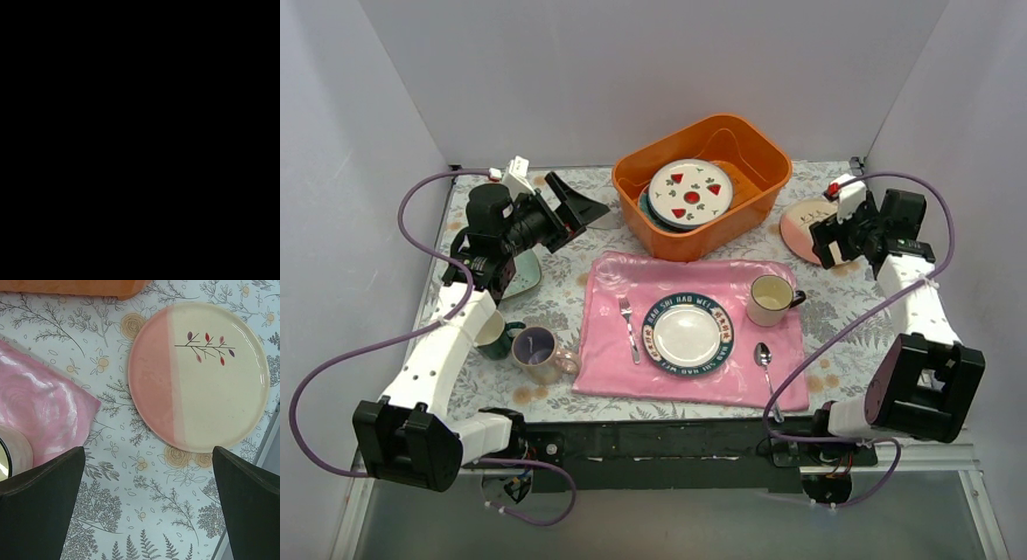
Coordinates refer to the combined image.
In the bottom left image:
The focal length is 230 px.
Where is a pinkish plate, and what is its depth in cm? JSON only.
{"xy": [199, 376], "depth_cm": 32.3}
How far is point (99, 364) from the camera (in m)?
0.296
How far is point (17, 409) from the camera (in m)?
0.263
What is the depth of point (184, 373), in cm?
31.7
